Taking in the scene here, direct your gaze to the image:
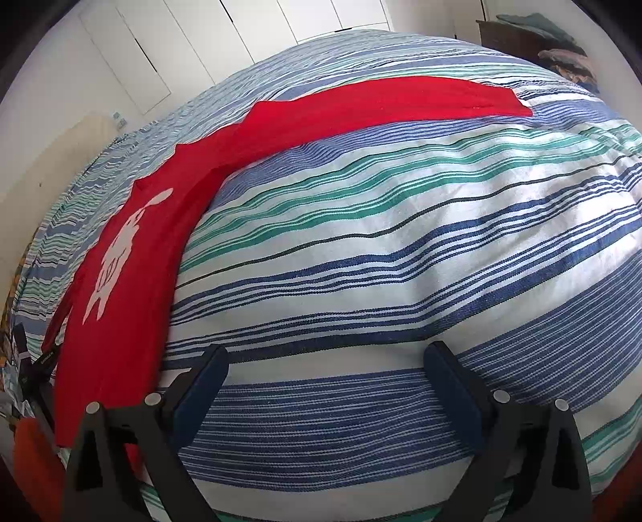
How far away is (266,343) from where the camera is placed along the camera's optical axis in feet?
0.348

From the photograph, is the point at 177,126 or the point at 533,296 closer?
the point at 533,296

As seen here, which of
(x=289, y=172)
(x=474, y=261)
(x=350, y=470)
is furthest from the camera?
(x=289, y=172)

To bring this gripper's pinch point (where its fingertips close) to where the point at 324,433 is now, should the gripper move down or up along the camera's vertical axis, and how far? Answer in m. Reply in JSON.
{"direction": "down", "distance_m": 0.024}

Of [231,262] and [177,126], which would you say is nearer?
[231,262]

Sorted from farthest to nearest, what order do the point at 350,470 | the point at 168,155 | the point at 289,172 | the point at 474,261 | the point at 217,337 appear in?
1. the point at 168,155
2. the point at 289,172
3. the point at 217,337
4. the point at 474,261
5. the point at 350,470

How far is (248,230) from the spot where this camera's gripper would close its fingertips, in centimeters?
8.4

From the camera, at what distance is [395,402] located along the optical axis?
0.079 meters

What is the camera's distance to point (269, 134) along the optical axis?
21.3cm

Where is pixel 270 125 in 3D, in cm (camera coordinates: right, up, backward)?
(-5.8, 15.7, -22.0)

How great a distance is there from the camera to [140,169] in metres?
0.481

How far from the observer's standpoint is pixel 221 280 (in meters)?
0.135

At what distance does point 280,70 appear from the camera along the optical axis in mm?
490

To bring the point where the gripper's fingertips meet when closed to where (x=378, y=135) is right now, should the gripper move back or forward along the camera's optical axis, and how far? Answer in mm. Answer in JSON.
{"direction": "forward", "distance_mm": 33}

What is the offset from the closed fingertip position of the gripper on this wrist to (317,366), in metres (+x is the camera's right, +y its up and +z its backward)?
(-0.004, 0.000, 0.035)

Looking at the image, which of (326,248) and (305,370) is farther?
(326,248)

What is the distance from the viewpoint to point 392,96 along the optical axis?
0.182m

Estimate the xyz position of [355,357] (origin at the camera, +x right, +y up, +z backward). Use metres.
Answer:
(0.012, -0.032, -0.092)

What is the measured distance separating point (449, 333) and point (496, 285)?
29 mm

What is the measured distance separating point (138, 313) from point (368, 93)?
0.284 m

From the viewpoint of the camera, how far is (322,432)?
0.262 feet

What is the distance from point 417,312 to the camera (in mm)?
93

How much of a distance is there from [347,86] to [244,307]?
250mm

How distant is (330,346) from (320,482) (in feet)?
0.187

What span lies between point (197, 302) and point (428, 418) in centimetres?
13.4

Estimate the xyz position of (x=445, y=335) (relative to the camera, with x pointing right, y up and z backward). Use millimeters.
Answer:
(47, -24, -86)

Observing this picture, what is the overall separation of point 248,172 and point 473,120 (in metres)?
0.200
